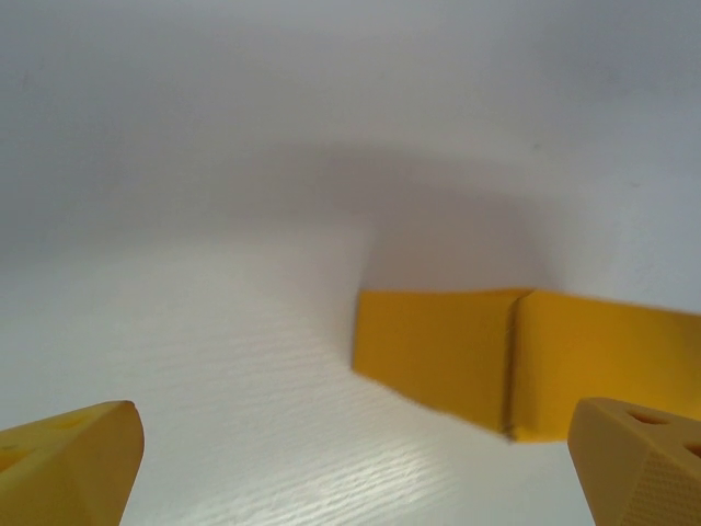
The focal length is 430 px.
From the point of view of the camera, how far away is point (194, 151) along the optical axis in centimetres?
18.4

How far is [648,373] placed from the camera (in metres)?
0.136

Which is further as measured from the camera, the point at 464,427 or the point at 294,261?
the point at 464,427

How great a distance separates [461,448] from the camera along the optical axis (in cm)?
23.1

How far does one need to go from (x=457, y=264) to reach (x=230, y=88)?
0.480ft

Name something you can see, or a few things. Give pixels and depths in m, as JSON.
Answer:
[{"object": "box", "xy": [527, 363], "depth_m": 0.119}]

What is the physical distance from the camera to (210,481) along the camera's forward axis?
0.178 m

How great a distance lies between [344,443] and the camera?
204mm

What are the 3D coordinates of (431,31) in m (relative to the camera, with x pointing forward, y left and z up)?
(0.241, -0.047, 0.131)

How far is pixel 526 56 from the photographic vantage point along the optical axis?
0.272 meters

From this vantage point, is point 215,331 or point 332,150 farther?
point 332,150

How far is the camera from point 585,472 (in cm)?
8.8

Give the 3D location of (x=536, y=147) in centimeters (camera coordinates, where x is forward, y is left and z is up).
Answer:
(27.1, -12.0, 7.3)

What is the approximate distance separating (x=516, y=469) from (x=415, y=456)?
0.071 metres

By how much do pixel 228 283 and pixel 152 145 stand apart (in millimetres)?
65

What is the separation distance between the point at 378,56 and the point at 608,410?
0.201 metres

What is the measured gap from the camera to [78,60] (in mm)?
167

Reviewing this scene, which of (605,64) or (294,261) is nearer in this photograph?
(294,261)
